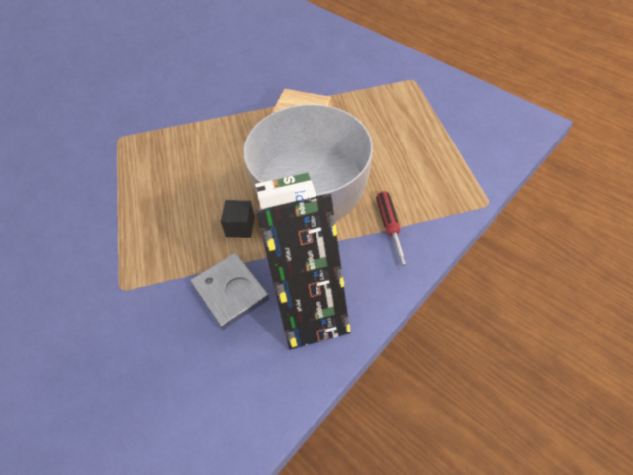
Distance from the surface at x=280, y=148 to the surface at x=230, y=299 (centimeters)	22.3
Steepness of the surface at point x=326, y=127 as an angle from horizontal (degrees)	85
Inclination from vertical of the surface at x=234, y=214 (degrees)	90
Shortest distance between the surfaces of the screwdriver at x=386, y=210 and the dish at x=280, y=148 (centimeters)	1.6
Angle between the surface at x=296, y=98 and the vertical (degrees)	90
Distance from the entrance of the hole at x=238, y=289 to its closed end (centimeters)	0.3
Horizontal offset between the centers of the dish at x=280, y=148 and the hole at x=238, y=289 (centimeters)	17.2
